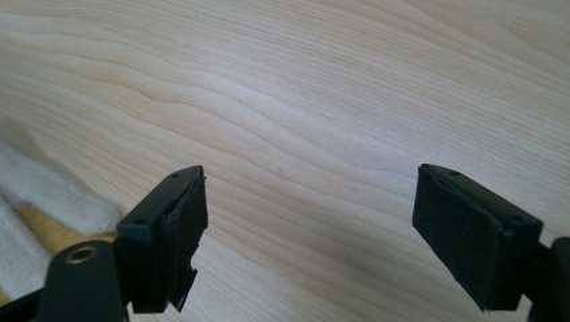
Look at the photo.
Which is the more faraway one, the spot at pixel (x=433, y=223) or the spot at pixel (x=321, y=161)?

spot at pixel (x=321, y=161)

The spot at pixel (x=438, y=46): more than 40 cm from the lens or not? Answer yes or no.

no

is the spot at pixel (x=545, y=260) nearer to camera compared to the spot at pixel (x=508, y=81)
Answer yes or no.

yes

depth of the spot at pixel (x=369, y=165)
I need it in cm. Just the number.

15.7

What distance separates the spot at pixel (x=526, y=185) from the camera in cm? Just the number.

14.5

